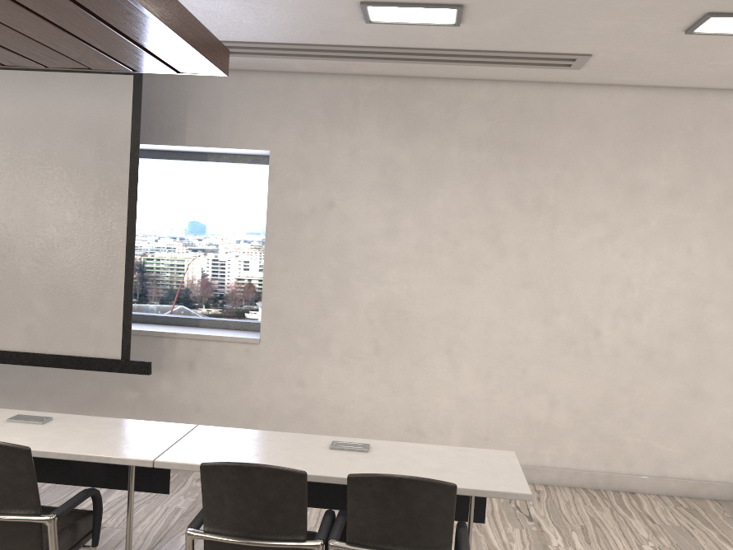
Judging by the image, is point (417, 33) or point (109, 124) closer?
point (417, 33)

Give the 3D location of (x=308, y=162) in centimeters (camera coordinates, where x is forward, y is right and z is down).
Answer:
(545, -44, -84)

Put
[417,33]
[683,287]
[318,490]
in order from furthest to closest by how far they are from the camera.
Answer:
[683,287]
[417,33]
[318,490]

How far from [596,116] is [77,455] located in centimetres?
409

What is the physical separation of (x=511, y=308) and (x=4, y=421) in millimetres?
3417

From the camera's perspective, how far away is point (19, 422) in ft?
11.1

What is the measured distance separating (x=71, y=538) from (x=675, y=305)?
422 cm

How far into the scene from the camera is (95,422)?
11.3 feet

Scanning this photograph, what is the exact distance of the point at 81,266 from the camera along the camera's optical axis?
196 inches

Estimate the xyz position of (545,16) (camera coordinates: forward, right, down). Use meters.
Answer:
(3.77, 0.92, -1.34)

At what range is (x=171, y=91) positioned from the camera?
5507mm

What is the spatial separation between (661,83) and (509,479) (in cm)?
338

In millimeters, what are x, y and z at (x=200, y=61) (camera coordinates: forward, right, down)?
(3205, -732, -941)

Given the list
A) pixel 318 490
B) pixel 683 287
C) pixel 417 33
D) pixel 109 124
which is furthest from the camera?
pixel 683 287

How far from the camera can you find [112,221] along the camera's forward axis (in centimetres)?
494

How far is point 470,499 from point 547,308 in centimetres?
249

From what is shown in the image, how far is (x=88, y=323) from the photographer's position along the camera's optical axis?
499 centimetres

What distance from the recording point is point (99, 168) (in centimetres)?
493

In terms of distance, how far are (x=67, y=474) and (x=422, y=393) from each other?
2.66m

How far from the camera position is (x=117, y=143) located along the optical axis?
193 inches

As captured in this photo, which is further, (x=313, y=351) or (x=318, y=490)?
(x=313, y=351)

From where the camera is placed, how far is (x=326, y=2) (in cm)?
376
